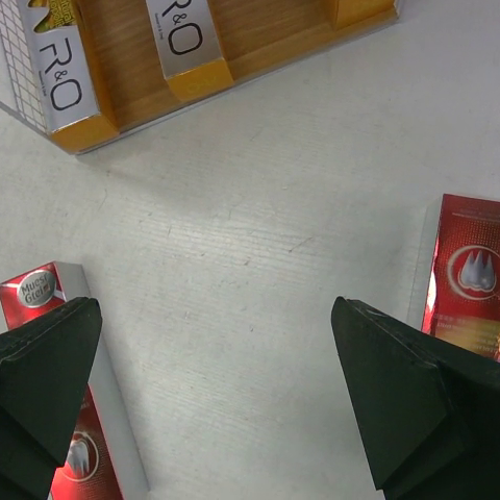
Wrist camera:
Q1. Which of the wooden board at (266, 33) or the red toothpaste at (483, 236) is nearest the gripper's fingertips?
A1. Closest is the red toothpaste.

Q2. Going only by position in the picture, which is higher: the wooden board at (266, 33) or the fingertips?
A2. The wooden board at (266, 33) is higher in the picture.

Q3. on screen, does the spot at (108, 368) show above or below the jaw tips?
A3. In the picture, the spot at (108, 368) is below the jaw tips.

